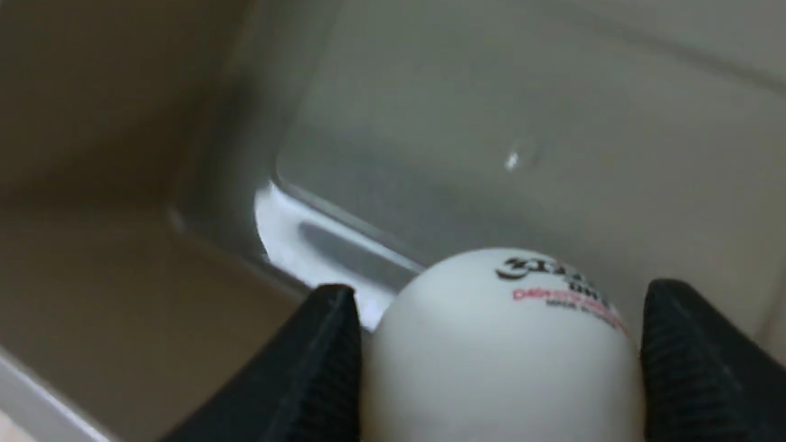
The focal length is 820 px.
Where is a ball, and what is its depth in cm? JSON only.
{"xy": [501, 362], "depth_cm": 9.5}
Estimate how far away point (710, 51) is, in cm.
24.8
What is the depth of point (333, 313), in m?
0.104
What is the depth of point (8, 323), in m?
0.222
